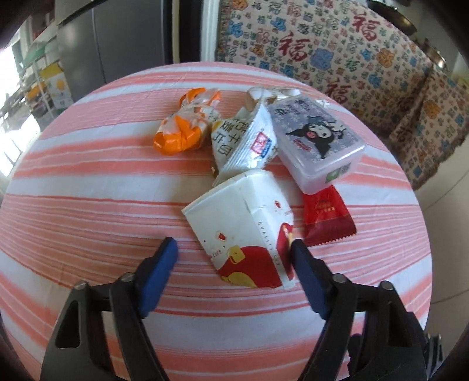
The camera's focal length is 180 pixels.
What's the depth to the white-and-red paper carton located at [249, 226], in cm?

10.1 cm

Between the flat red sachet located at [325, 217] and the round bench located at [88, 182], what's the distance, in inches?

8.1 in

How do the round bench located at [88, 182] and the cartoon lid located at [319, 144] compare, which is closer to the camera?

The cartoon lid

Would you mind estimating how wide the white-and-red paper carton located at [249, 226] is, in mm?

62 mm

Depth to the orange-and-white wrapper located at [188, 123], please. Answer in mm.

133 mm

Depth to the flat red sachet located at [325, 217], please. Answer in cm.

11.8 cm

